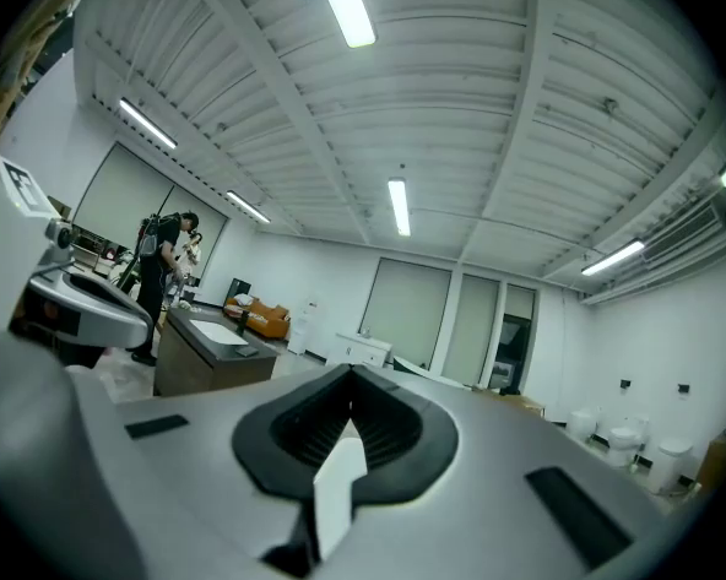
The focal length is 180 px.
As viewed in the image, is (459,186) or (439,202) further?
(439,202)

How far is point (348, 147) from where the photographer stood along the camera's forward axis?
1.74 m

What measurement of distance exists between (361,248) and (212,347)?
11.994 ft

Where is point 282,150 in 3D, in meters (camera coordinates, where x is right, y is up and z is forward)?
(-1.062, 1.847, 1.934)

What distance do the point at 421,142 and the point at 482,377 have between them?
3.75 m

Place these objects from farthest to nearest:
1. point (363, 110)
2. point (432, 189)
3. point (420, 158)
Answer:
point (432, 189) > point (420, 158) > point (363, 110)

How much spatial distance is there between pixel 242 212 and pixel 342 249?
124.14 inches

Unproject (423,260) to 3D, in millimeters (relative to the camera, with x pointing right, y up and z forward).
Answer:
(1264, 601, 3716)

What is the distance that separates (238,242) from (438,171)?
5250 mm

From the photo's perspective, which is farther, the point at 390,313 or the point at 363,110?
the point at 390,313

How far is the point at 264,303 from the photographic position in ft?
14.63

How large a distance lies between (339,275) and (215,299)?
144.19 inches

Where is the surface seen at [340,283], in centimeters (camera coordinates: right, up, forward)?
(-50.2, 13.5, 405.7)

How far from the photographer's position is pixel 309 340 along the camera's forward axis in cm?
391.1

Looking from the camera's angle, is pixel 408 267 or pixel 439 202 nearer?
pixel 439 202

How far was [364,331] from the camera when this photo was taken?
3553 millimetres

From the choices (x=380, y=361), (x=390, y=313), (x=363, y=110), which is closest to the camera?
(x=363, y=110)

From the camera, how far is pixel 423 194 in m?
2.19

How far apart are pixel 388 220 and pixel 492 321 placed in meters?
2.75

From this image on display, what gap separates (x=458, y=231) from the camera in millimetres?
2717

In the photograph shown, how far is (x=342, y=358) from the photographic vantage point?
3166 mm

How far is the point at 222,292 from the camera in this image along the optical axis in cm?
449.8

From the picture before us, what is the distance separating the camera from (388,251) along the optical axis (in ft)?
12.97
